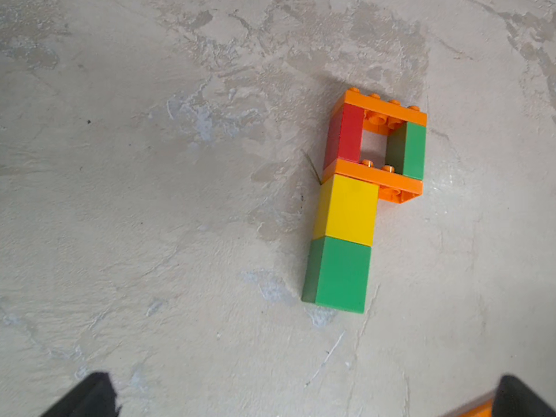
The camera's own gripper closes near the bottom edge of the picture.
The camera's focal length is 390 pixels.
fingers to the green brick seen at x=338, y=269 how far
[A] 8.1 centimetres
[B] 14.2 centimetres
-> B
